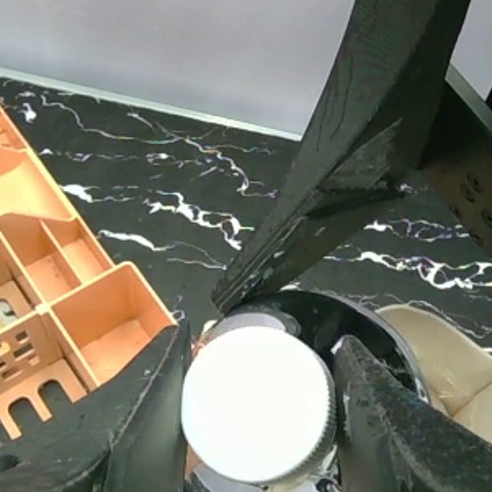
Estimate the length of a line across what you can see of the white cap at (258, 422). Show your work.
Actual size ≈ 2.9 cm
Opposite edges: (258, 327), (258, 483)
Size in the image = 483 - 327 = 156 px
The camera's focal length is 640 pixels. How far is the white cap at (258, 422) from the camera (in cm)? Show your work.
Depth = focal length * actual size / size in the image = 640 * 2.9 / 156 = 11.9 cm
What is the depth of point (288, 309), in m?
0.183
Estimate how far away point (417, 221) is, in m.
0.596
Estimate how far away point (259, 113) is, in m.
0.635
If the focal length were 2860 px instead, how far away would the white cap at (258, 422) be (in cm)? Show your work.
Depth = focal length * actual size / size in the image = 2860 * 2.9 / 156 = 53.2 cm
